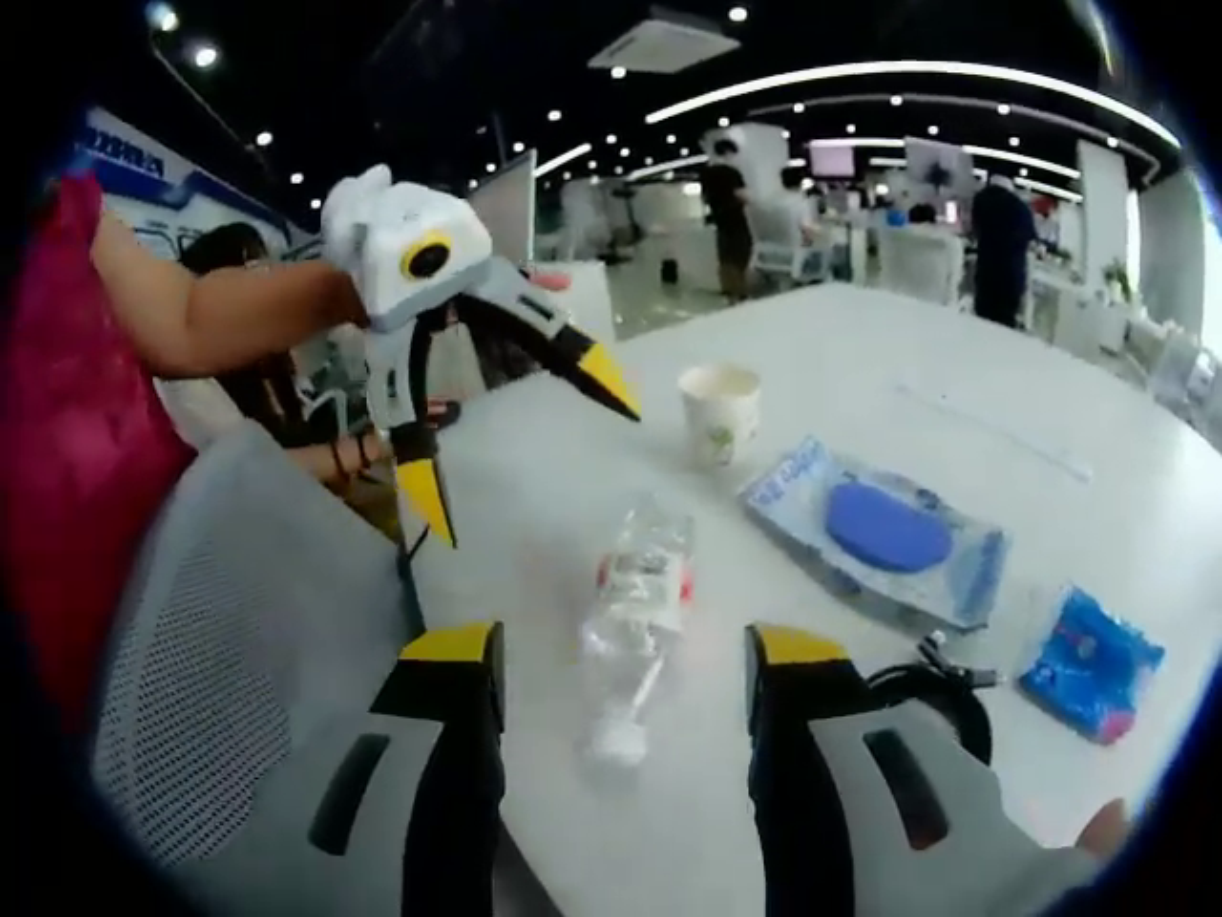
Query: The white paper cup less wide than 15 centimetres?
Result: Yes.
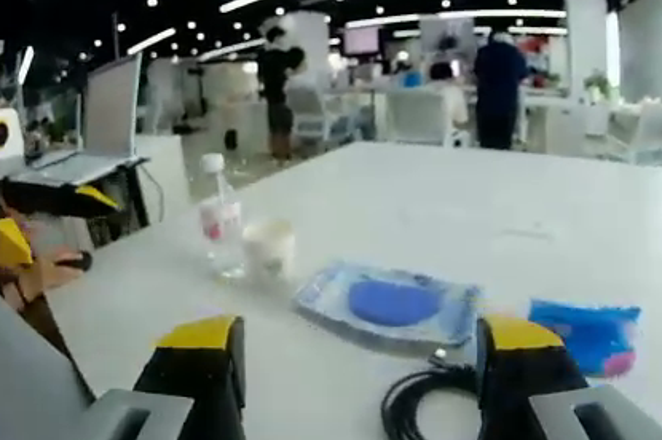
Query: The small white cup less wide than 3 centimetres?
Result: No.
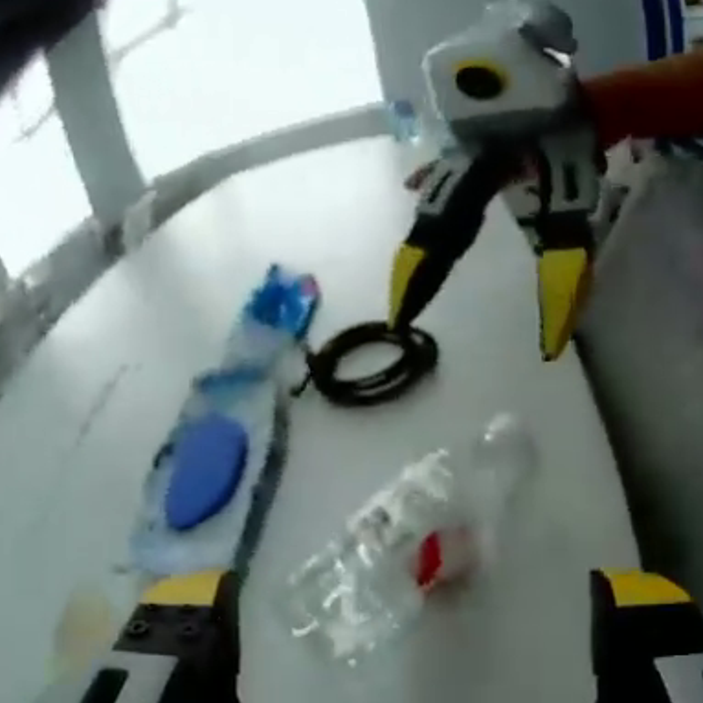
Query: The bottle seen at <439, 522> less wide than 10 centimetres?
Result: Yes.
